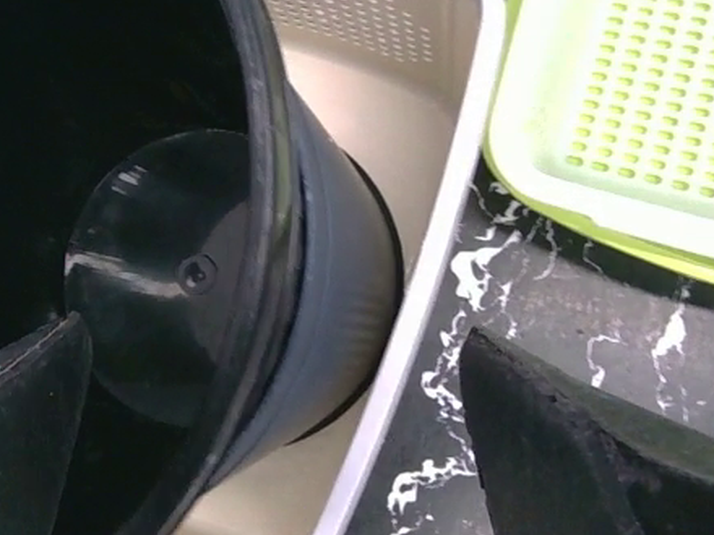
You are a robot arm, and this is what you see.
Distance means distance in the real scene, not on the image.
Input: If I drew a straight line from the spot at column 696, row 469 to the spot at column 445, row 360, how long would it be? Tell me briefly.
Output: Roughly 402 mm.
Input: The spot at column 10, row 355 to the spot at column 630, row 235, how far? Tell me briefly.
Output: About 320 mm.
Input: As seen in the photo, which lies farther from the camera: the spot at column 445, row 360 or the spot at column 33, row 521? Tell me briefly.
Output: The more distant is the spot at column 445, row 360.
Input: what depth is the spot at column 471, row 162 at
Tell me briefly.
Output: Looks like 293 mm.
